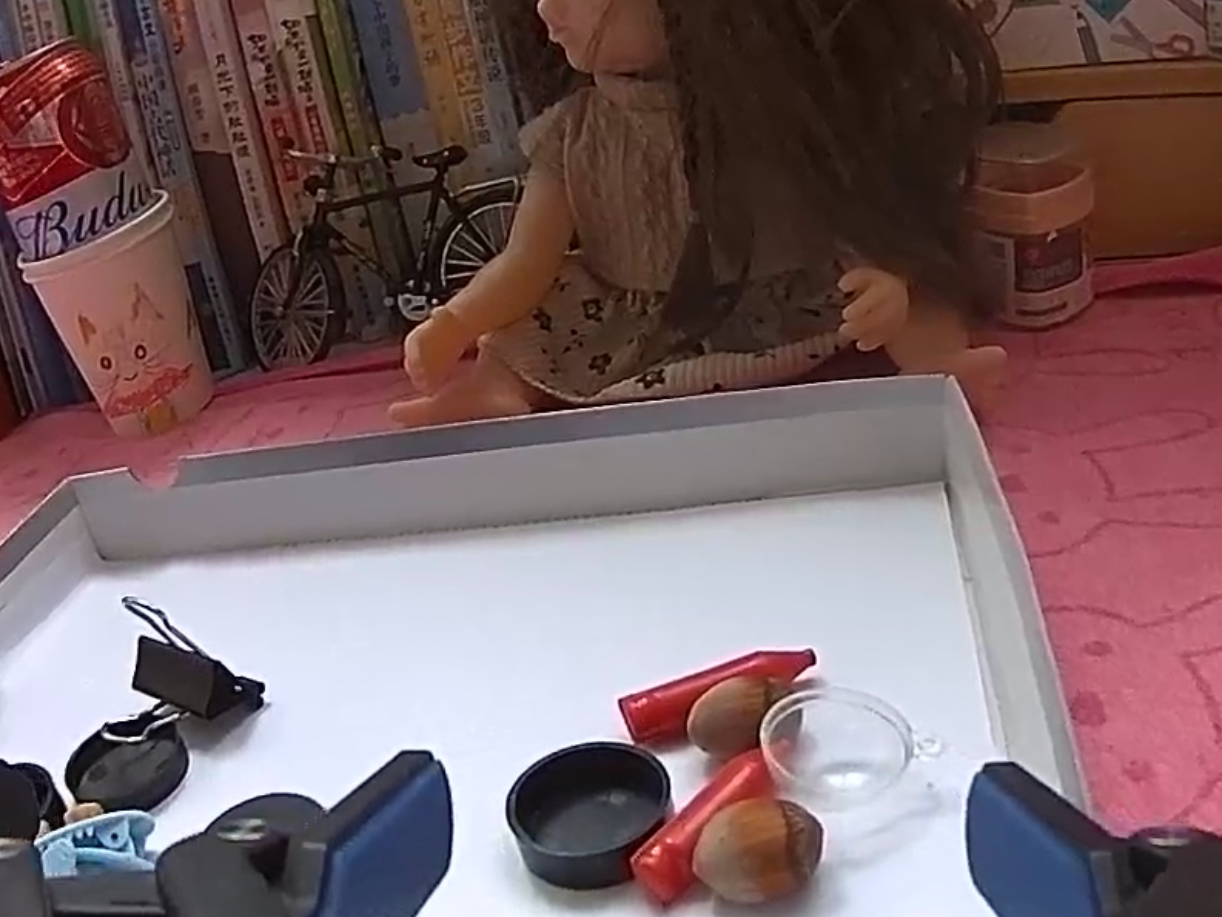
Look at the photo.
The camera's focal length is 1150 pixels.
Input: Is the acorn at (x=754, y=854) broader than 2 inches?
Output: no
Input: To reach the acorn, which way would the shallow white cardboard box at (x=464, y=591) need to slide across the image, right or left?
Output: right
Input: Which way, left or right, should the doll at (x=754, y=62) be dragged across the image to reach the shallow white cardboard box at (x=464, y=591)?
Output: left
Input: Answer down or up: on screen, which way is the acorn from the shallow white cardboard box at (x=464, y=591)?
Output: down
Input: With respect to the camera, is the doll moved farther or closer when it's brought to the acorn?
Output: closer
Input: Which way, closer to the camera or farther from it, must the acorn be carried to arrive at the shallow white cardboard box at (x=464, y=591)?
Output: farther
